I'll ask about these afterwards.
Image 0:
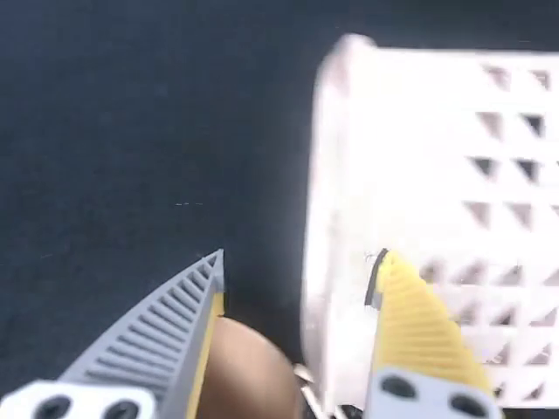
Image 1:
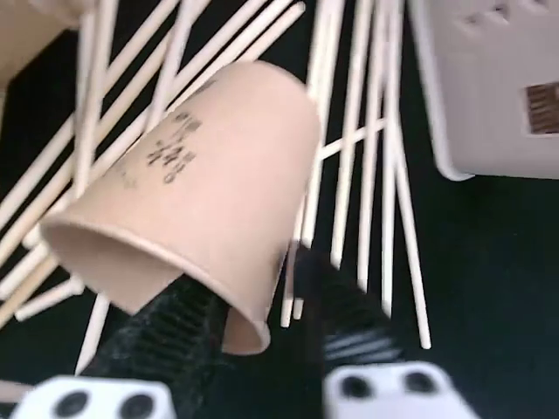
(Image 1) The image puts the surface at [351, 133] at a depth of 0.208 m.
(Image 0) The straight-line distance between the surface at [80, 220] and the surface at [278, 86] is 0.116 m.
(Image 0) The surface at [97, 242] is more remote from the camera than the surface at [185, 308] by 0.093 m.
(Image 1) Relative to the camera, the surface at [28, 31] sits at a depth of 0.150 m.
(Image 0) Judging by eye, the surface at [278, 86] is 0.190 m from the camera.
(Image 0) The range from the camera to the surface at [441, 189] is 0.173 m.
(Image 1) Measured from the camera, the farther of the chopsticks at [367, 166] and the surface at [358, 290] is the chopsticks at [367, 166].
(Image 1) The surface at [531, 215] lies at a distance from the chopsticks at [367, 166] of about 0.138 m.
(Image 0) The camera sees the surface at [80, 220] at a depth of 0.195 m.
